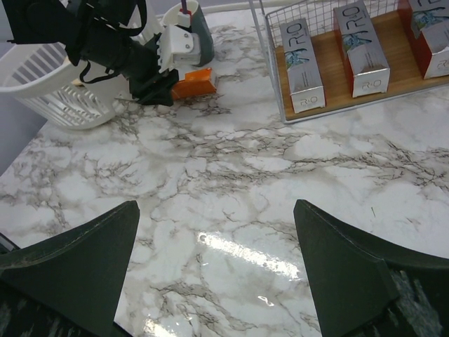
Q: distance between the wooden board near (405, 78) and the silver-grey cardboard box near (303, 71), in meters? around 0.147 meters
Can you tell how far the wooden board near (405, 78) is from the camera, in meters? around 0.396 meters
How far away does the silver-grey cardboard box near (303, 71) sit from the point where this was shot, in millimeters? around 417 millimeters
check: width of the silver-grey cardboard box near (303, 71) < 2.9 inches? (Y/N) Y
